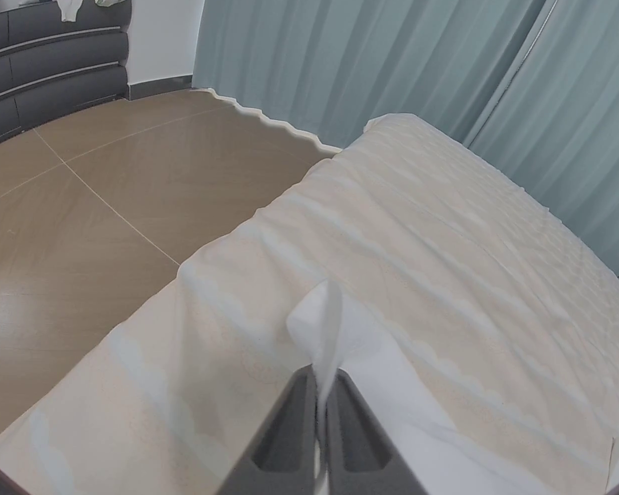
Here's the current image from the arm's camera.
What is the true 3D distance from the surface at (495, 237) to the surface at (391, 200) (cm)? Round it. Write numbers in words.
Twenty-two centimetres.
How far does the surface at (495, 237) lie from the point of view of this shot (cm)? Round it. Write numbers in words.
Thirty-eight centimetres.
Work out how far the surface at (548, 186) is from the surface at (335, 173). Use cm. Round it. Write numbers in words.
One hundred twenty-three centimetres.
Are the camera and the surface at (335, 173) separated by more than 58 centimetres? Reply YES or NO.
NO.
From the camera, how far is the surface at (391, 200) (cm)? Round it. Write numbers in words.
Thirty-four centimetres.
What's the camera depth reading for the surface at (548, 186) (cm)? Round it. Write numbers in words.
Ninety centimetres.
